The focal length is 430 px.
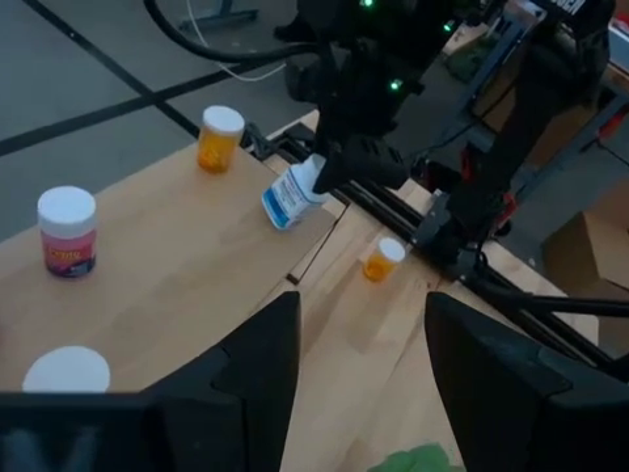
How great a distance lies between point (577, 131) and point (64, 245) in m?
2.631

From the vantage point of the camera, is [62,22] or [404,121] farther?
[404,121]

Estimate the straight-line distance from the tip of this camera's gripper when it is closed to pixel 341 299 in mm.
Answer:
549

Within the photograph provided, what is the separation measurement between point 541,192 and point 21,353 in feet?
11.010

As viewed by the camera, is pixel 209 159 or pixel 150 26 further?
pixel 150 26

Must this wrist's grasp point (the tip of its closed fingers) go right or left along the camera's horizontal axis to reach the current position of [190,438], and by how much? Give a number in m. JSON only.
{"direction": "left", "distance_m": 0.026}

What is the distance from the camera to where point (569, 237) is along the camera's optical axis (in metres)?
2.420

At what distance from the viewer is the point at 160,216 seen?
438mm

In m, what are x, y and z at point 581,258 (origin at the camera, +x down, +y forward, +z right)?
(0.122, 2.196, 1.420)

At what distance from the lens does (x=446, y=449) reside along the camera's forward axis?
1.820 ft

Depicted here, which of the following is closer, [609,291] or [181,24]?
[609,291]

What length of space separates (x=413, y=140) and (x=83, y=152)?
179.6cm

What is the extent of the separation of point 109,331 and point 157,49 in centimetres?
239.7

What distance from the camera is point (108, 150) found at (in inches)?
70.07

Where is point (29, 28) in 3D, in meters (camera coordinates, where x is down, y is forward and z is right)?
(-0.996, 2.066, -1.365)

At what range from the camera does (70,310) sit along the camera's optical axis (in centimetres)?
34.5

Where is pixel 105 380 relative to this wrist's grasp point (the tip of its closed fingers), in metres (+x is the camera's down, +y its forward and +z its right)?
(0.069, 0.153, -0.142)

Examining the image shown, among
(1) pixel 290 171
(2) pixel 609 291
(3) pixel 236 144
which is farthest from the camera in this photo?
(2) pixel 609 291

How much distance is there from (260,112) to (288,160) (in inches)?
64.91

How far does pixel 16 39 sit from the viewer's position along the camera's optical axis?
1.983 metres

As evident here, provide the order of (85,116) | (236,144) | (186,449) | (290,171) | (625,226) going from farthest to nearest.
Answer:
(625,226)
(85,116)
(236,144)
(290,171)
(186,449)

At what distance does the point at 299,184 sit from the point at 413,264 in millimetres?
392

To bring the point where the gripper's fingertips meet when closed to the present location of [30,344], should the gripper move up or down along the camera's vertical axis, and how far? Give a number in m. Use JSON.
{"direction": "down", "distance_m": 0.061}

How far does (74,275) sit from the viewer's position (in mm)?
360

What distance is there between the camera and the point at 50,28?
6.972ft

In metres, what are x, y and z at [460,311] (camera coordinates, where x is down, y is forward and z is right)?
(0.016, 0.090, 0.032)

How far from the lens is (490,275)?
2.626 ft
